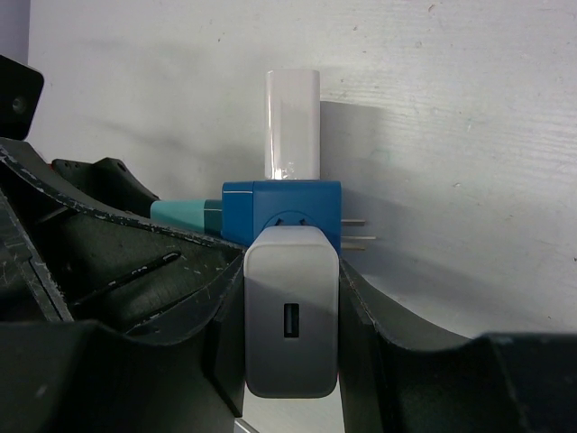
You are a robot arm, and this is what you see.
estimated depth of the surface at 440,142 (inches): 7.5
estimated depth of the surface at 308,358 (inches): 4.6
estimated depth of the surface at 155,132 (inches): 13.0
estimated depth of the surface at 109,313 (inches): 6.2
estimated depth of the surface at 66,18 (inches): 16.5
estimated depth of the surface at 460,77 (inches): 7.2
